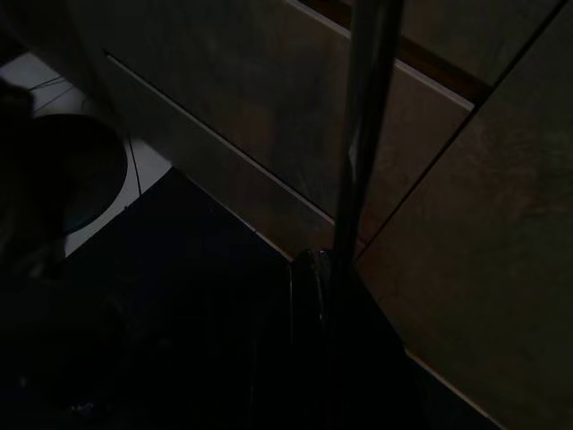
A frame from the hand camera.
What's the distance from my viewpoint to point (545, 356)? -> 14.4 inches
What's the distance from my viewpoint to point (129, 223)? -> 32.0 inches
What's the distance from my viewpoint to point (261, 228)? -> 27.0 inches
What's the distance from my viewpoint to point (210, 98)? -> 17.3 inches
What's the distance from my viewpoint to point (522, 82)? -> 7.6 inches
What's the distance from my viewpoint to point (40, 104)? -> 36.1 inches
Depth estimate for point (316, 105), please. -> 12.5 inches
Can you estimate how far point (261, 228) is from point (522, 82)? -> 21.0 inches
